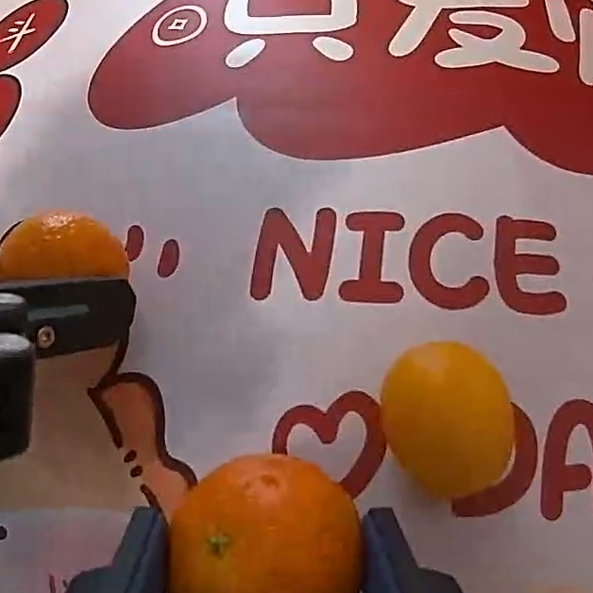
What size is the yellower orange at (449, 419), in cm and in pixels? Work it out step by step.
Actual size ~ 3.6 cm
Endpoints: (430, 342), (468, 496)
Size in the image = sqrt((468 - 430)**2 + (496 - 342)**2) = 159 px
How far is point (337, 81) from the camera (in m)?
0.188
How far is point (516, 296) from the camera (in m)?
0.149
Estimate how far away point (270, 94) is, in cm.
19.1
